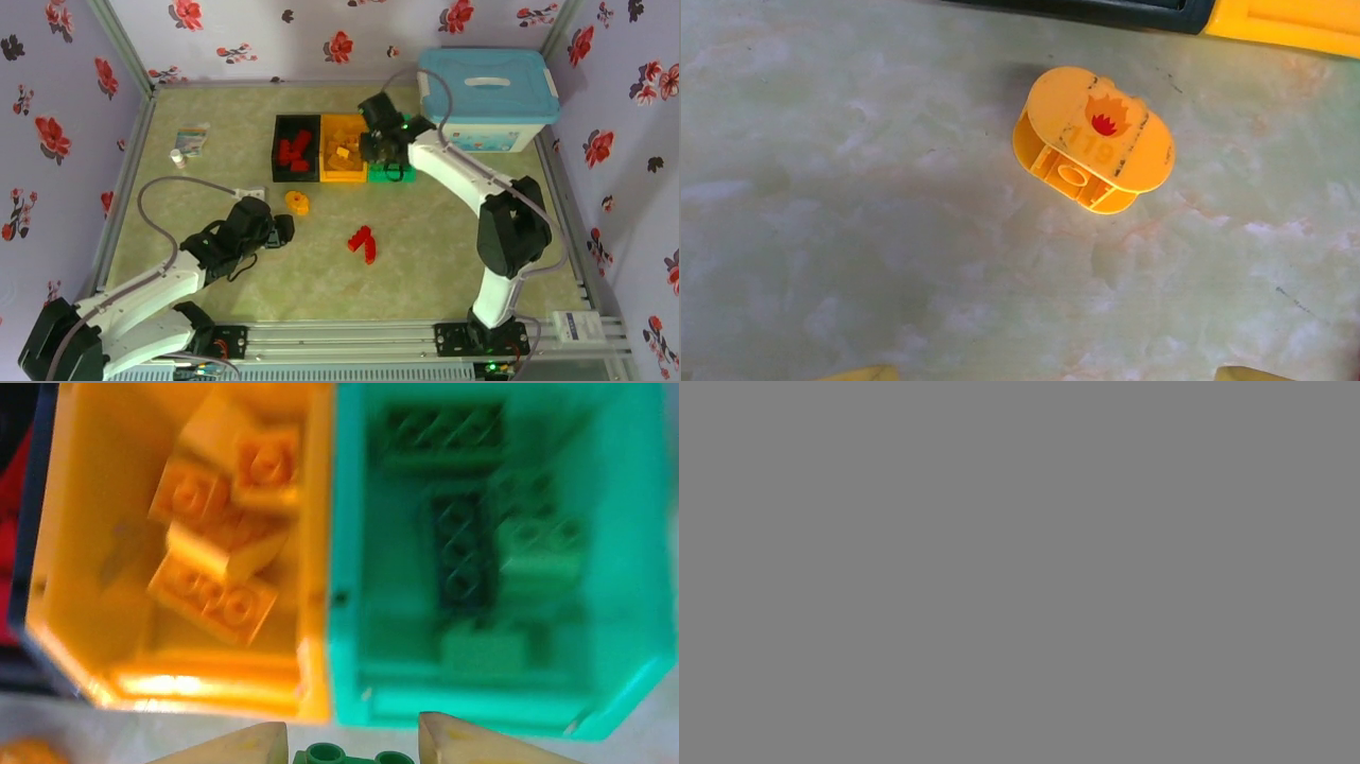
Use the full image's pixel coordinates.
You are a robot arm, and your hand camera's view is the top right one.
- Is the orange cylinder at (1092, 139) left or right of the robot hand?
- Right.
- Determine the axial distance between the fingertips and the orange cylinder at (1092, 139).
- 3.8 inches.
